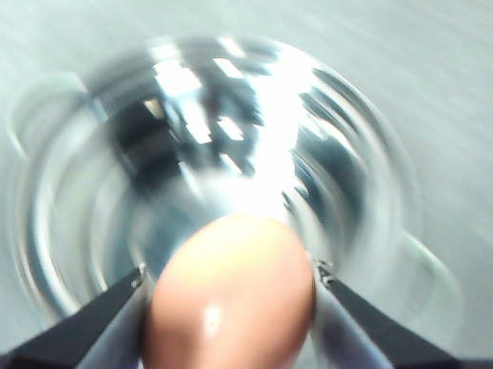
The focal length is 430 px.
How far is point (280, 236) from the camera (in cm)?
11.9
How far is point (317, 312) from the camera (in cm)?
12.8
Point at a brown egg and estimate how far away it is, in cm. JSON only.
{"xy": [228, 320], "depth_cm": 9.9}
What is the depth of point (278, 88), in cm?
28.8
